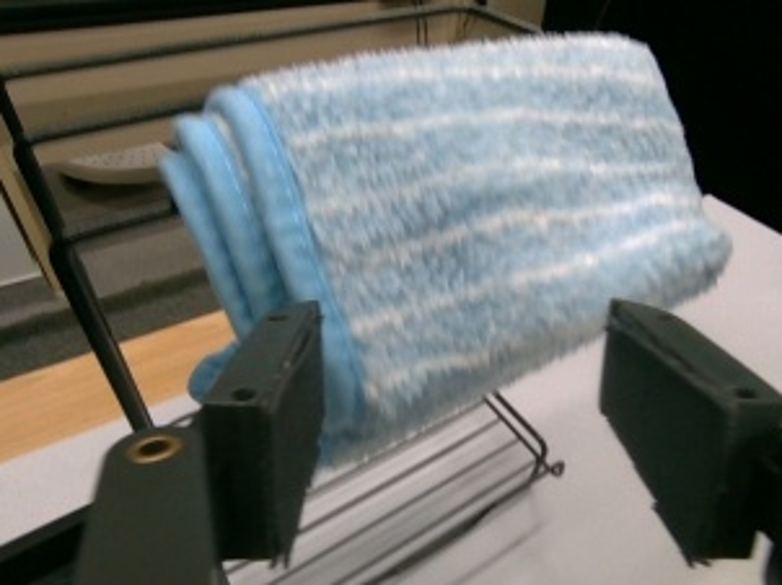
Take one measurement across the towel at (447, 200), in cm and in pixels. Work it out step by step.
Real size ~ 9.9 cm
Endpoints: (374, 54), (532, 369)
Size in the image = sqrt((532 - 374)**2 + (369 - 54)**2) = 352 px
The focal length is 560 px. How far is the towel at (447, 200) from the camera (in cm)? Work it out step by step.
Distance from the camera = focal length * real size / size in the image = 560 * 9.9 / 352 = 15.8 cm
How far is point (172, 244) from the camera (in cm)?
155.1
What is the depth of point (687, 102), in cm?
133.6
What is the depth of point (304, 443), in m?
0.087
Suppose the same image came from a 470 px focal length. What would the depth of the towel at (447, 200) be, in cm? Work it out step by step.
Distance from the camera = focal length * real size / size in the image = 470 * 9.9 / 352 = 13.2 cm
